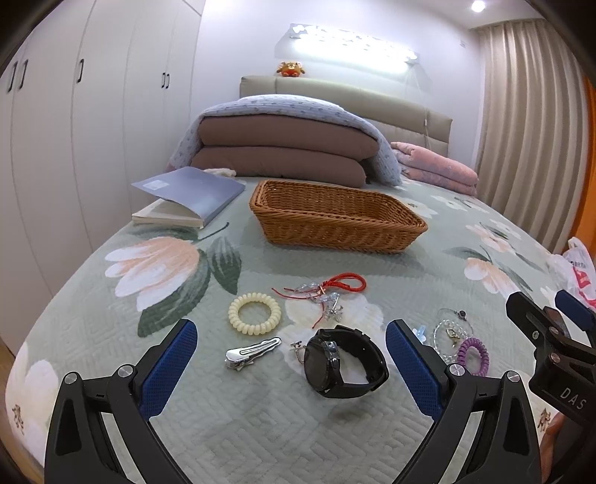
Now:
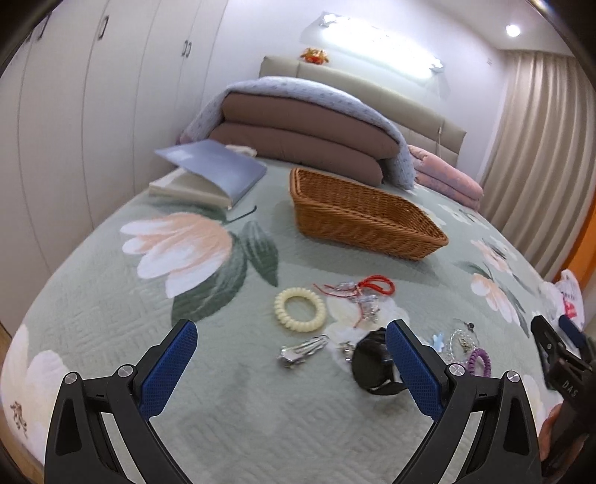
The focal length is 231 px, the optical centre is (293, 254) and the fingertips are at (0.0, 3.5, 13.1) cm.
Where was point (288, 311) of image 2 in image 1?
[242, 315]
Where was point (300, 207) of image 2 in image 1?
[259, 216]
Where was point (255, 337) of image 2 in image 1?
[209, 341]
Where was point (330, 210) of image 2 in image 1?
[287, 214]
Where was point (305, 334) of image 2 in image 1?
[256, 337]
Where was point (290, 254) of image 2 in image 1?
[255, 263]
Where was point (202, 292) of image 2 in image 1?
[167, 304]
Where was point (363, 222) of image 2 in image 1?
[324, 220]
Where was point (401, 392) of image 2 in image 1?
[366, 395]
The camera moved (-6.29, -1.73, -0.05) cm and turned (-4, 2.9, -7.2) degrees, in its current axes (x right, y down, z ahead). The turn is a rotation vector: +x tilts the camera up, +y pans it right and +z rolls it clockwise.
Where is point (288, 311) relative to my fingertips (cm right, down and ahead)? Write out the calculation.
Match in image 1: (242, 315)
Lens distortion: small
Corrected for the turn = (242, 315) rotated by (4, -2.9, 7.2) degrees = (224, 291)
Parallax in x = 224 - 288 = -64 px
Pixels from centre = 224 - 293 = -69 px
Depth = (focal length * move right - pixels from centre * move ahead) / parallax = (231 * (-6.29) - (-69) * (-0.05)) / (-64) = (-1452.99 - 3.45) / (-64) = -1456.44 / (-64) = 22.8 cm
Right of the camera = (x - centre x) * depth / focal length = (288 - 293) * 22.8 / 231 = -0.5 cm
Down from the camera = (y - centre y) * depth / focal length = (311 - 254) * 22.8 / 231 = 5.6 cm
Offset = (right, down, depth) - fingertips = (-0.5, 5.6, 22.8) - (0.0, 3.5, 13.1) = (-0.5, 2.1, 9.7) cm
Between the fingers? no
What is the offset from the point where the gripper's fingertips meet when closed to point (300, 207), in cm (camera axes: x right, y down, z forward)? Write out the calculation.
Match in image 1: (259, 216)
Lens distortion: small
Corrected for the turn = (259, 216) rotated by (4, -2.9, 7.2) degrees = (253, 194)
Parallax in x = 253 - 300 = -47 px
Pixels from centre = 253 - 293 = -40 px
Depth = (focal length * move right - pixels from centre * move ahead) / parallax = (231 * (-6.29) - (-40) * (-0.05)) / (-47) = (-1452.99 - 2) / (-47) = -1454.99 / (-47) = 31.0 cm
Right of the camera = (x - centre x) * depth / focal length = (300 - 293) * 31.0 / 231 = 0.9 cm
Down from the camera = (y - centre y) * depth / focal length = (207 - 254) * 31.0 / 231 = -6.3 cm
Offset = (right, down, depth) - fingertips = (0.9, -6.3, 31.0) - (0.0, 3.5, 13.1) = (0.9, -9.8, 17.9) cm
Between the fingers? no
